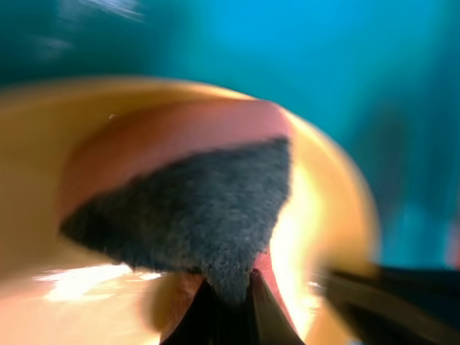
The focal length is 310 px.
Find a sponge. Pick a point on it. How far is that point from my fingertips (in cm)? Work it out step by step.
Where the fingertips would meet: at (230, 283), depth ≈ 9.5 cm
Sponge: at (175, 186), depth ≈ 8.8 cm
Ahead = object depth - fingertip depth = 8.8 - 9.5 = -0.7 cm
Right of the fingertips ≈ -1.5 cm
Down from the fingertips ≈ -3.0 cm
Straight-line distance = √(ahead² + right² + down²) = √((-0.7)² + (-1.5)² + (-3.0)²) = 3.4 cm
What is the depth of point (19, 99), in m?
0.071
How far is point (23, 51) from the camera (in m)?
0.068
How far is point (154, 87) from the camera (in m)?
0.085
